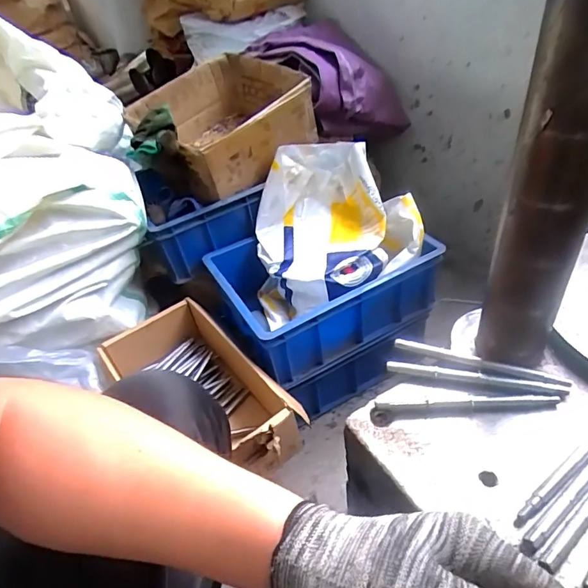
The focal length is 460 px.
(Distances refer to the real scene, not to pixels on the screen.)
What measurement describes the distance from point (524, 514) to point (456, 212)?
3.190 feet

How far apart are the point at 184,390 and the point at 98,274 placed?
0.48m

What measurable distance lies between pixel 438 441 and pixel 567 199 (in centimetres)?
22.5

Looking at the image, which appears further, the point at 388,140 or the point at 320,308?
the point at 388,140

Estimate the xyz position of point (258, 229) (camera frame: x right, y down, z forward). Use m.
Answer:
(-0.072, -0.132, 0.928)

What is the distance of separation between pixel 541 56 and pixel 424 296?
631 mm

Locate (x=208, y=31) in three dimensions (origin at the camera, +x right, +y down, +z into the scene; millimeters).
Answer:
(-230, -704, 1230)

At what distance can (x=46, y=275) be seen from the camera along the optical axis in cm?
77.5

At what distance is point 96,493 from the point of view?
296 mm

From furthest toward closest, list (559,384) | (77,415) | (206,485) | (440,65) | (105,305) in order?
(440,65)
(105,305)
(559,384)
(77,415)
(206,485)

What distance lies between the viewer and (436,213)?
4.047 ft

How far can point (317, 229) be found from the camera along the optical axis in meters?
0.97

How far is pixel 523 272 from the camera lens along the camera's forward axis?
38.4 centimetres

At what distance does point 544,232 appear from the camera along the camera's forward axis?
34.9 centimetres

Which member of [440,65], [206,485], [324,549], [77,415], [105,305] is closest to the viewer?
[324,549]

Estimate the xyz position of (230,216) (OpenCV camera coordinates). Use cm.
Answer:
(-12.7, -15.6, 92.1)

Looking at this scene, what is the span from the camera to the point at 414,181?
126.0 cm

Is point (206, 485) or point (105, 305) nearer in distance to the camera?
point (206, 485)

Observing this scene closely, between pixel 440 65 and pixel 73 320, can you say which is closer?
pixel 73 320

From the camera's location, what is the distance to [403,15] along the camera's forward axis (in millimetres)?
1046

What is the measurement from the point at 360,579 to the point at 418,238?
27.24 inches

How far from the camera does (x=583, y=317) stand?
453 millimetres

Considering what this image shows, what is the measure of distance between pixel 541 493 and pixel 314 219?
0.72m
